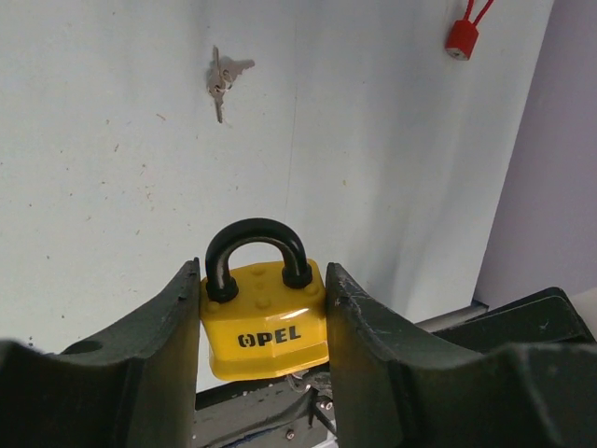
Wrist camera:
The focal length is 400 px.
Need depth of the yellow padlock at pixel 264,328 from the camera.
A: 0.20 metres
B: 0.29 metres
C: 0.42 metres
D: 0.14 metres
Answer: D
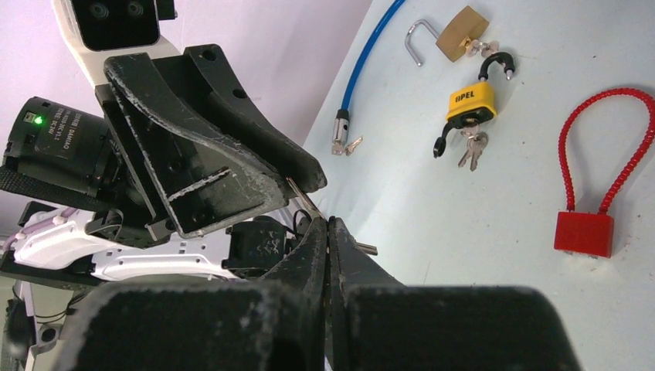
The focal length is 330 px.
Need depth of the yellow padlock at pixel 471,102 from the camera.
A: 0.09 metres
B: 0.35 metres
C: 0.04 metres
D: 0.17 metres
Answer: B
